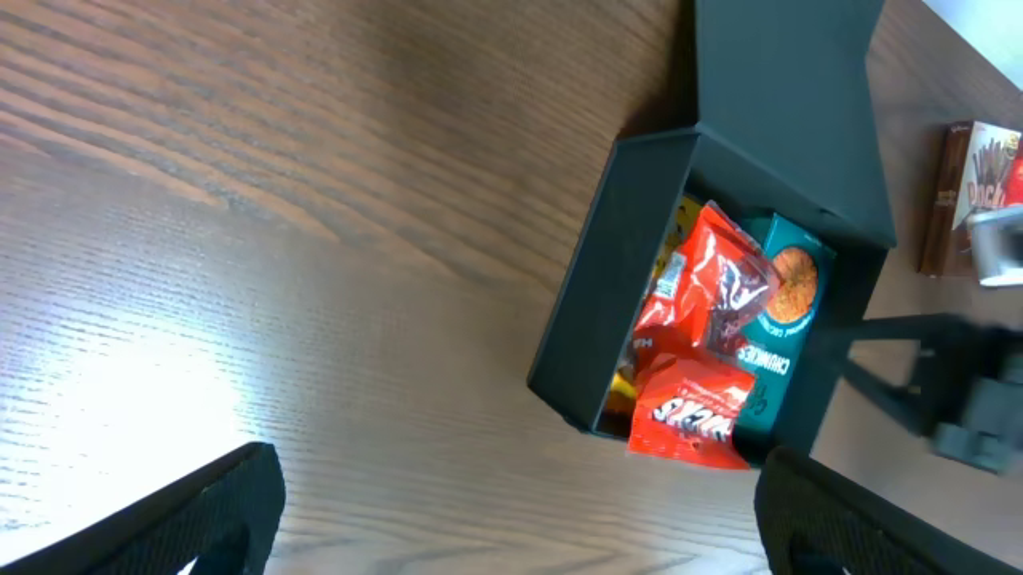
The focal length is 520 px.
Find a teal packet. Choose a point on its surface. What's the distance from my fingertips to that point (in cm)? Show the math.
Where the fingertips would meet: at (510, 472), depth ≈ 9.5 cm
Teal packet: at (776, 333), depth ≈ 38.3 cm
Ahead = object depth − fingertip depth = 38.3 − 9.5 = 28.8 cm
Right of the fingertips ≈ 19.3 cm
Down from the fingertips ≈ -0.1 cm
Distance = √(ahead² + right² + down²) = √(28.8² + 19.3² + (-0.1)²) = 34.7 cm
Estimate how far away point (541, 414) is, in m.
0.37
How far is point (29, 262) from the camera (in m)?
0.25
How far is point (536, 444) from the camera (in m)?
0.38
